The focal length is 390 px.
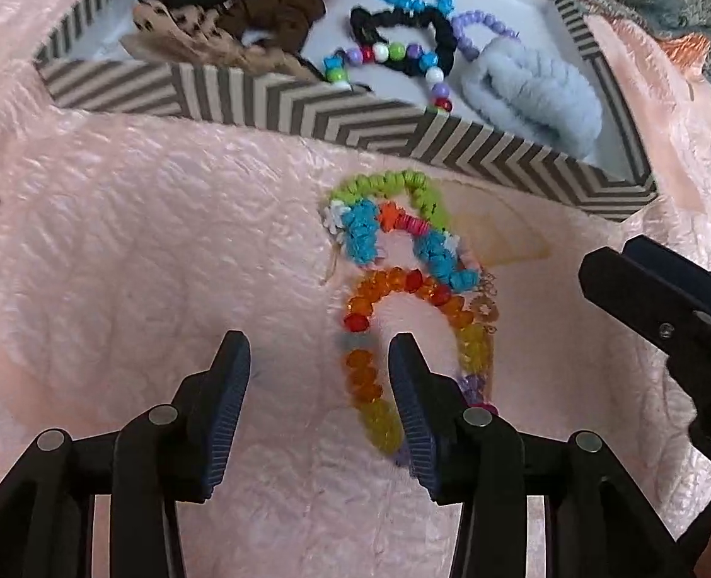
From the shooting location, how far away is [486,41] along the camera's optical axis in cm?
21.7

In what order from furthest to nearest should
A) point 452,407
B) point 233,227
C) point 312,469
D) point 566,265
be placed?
point 566,265 → point 233,227 → point 312,469 → point 452,407

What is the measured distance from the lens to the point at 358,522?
0.390 ft

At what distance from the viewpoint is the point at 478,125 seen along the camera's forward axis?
14.1 cm

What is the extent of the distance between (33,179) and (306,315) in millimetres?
138

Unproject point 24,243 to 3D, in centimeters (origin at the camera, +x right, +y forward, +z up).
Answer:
(-13.5, 11.6, 1.5)

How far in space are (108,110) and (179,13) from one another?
60 mm

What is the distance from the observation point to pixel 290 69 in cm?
15.2

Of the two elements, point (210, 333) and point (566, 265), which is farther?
point (566, 265)

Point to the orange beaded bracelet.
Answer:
(372, 342)

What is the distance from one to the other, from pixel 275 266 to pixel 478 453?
0.325ft

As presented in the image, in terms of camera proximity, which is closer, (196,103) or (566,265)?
(196,103)

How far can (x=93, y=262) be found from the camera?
0.12 meters

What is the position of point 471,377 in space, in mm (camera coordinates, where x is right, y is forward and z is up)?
(45, 144, -35)

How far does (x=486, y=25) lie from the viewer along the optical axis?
0.23 meters

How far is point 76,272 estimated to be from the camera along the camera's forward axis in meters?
0.12

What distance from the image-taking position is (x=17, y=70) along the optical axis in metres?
0.12

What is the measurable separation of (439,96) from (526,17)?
6.93 inches
